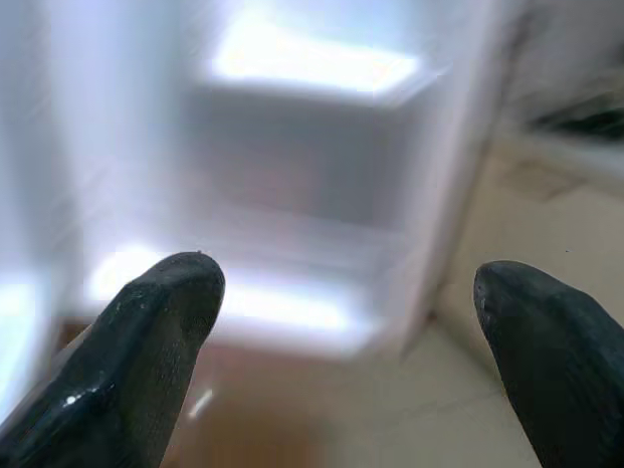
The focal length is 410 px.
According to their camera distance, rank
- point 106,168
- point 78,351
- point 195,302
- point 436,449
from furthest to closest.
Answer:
1. point 436,449
2. point 106,168
3. point 195,302
4. point 78,351

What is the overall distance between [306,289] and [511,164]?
0.616 m

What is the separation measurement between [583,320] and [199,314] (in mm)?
73

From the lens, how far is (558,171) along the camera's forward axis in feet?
2.806

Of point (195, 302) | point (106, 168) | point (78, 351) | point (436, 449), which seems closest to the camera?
point (78, 351)

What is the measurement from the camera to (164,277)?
0.078 m

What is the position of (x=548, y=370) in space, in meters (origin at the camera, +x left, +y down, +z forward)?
(-0.042, 0.024, 0.072)

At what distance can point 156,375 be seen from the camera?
68 millimetres

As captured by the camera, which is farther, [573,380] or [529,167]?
[529,167]

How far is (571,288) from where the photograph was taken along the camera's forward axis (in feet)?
0.254

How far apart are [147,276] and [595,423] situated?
3.16 inches

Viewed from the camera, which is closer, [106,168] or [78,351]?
[78,351]

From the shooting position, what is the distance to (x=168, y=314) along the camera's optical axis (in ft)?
0.236

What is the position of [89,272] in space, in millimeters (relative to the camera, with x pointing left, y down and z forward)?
(226, 40, 414)

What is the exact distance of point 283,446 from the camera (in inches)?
31.28

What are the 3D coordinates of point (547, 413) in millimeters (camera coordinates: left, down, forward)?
(-42, 32, 73)

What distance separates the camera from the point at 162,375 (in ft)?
0.231

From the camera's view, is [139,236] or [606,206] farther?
[606,206]

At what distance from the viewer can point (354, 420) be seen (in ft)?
2.771

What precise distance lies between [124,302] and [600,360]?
7.7 cm

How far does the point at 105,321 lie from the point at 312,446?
841 mm

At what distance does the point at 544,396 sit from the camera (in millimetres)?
73

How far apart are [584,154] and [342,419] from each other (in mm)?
759
